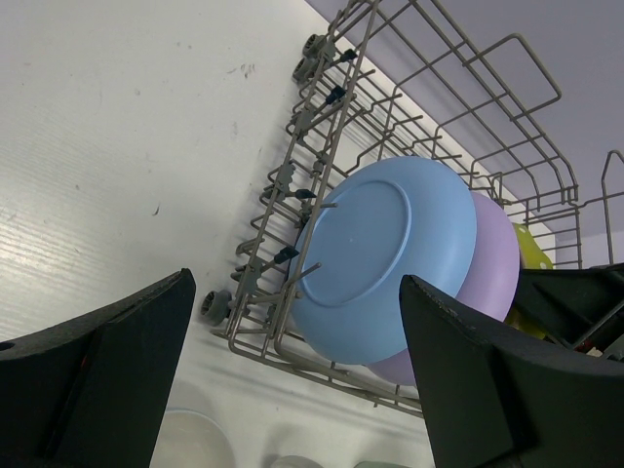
How far is it from point (396, 363) over to point (329, 258) in m? Answer: 0.101 m
Distance from point (587, 333) to point (203, 448) in m? Answer: 0.314 m
how far away is point (587, 333) from the camera in this shot
[m] Answer: 0.274 m
I need to know which of point (396, 363) and point (133, 264) is farther from the camera. Answer: Point (133, 264)
Estimate the distance from the camera to point (141, 122). [m] Answer: 0.376 m
Can you tell if point (329, 258) is more than 0.69 m away from the camera? (Y/N) Answer: N
